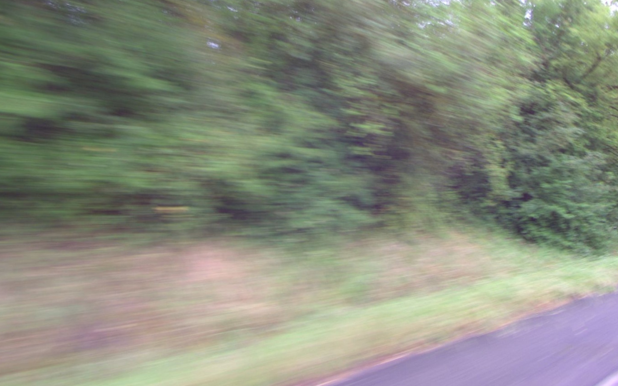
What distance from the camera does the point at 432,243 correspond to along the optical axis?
355 inches

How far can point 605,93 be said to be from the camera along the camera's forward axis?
13.6 metres

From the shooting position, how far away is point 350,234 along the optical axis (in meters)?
7.73

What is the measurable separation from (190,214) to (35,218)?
1.67 m

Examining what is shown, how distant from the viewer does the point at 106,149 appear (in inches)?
216

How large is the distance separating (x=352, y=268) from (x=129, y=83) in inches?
147

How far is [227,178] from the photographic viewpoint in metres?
5.67

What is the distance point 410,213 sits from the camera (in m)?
8.78

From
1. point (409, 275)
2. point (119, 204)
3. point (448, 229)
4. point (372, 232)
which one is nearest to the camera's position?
point (119, 204)

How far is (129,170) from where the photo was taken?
5429mm

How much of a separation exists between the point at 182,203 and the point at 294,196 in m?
1.75

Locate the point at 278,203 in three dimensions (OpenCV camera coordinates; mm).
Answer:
(-496, 172, 7408)

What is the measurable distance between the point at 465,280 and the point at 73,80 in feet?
21.7

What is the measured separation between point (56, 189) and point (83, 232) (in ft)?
1.96

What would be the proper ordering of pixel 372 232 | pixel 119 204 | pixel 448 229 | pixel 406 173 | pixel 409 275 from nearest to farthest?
pixel 119 204
pixel 409 275
pixel 372 232
pixel 406 173
pixel 448 229

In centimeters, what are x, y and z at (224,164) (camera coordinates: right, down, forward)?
(-99, -32, 538)

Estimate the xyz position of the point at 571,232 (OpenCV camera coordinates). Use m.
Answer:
(6.96, 1.00, 11.49)

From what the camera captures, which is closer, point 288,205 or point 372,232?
point 288,205

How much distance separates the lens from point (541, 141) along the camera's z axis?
36.2 ft

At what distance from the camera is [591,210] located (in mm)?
11476

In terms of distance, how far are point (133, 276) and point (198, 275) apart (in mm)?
713

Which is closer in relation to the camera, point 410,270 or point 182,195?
point 182,195
